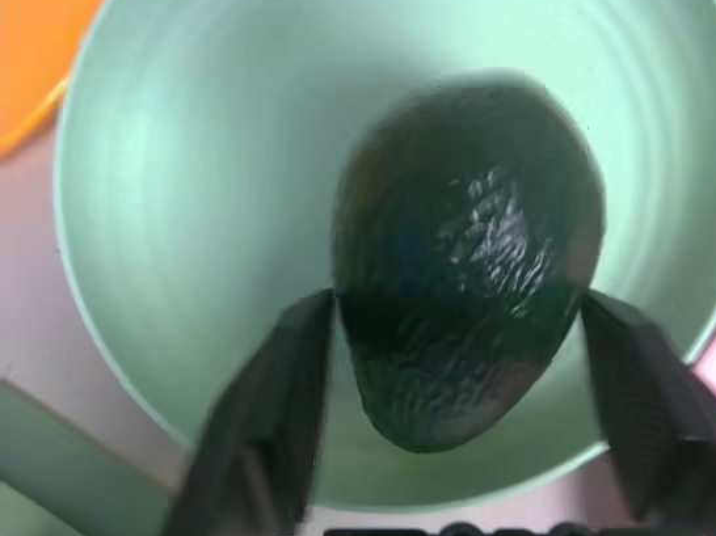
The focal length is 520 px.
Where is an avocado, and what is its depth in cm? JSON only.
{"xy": [459, 303], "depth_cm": 10.7}
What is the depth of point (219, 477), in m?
0.08
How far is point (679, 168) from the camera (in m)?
0.15
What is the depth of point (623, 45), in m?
0.15
